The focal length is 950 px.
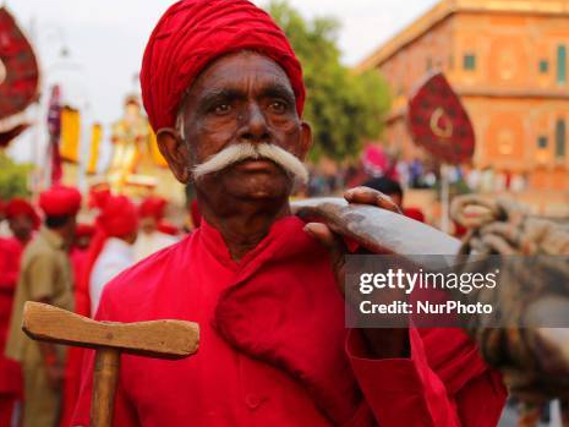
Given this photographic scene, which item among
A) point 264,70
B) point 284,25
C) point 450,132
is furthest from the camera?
point 284,25

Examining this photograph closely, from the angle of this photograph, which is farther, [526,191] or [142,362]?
[526,191]

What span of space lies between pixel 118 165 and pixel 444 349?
1573 cm

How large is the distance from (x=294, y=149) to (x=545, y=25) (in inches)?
2107

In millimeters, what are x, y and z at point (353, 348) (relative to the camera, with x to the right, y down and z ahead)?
(126, 247, 1746)

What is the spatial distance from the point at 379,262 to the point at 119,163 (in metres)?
16.0

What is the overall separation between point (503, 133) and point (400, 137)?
827 cm

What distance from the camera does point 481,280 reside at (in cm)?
116

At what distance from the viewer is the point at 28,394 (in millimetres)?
6241

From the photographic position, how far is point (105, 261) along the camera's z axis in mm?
5588

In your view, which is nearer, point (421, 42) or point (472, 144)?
point (472, 144)

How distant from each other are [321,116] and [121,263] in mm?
40681

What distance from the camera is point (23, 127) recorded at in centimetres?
853

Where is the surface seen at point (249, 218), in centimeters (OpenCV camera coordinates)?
(-8, 1, 211)

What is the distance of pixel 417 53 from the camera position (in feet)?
187

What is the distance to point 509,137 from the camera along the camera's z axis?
173ft

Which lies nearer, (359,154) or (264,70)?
(264,70)

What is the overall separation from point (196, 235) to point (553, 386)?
54.0 inches

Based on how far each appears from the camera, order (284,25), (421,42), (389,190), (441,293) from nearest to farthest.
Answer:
(441,293) → (389,190) → (284,25) → (421,42)

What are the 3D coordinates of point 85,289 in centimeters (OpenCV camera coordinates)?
(-121, 46, 577)

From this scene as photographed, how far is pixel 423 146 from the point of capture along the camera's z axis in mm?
8560

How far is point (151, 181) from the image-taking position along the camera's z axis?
17.6m

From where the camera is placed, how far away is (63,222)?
6.51 meters
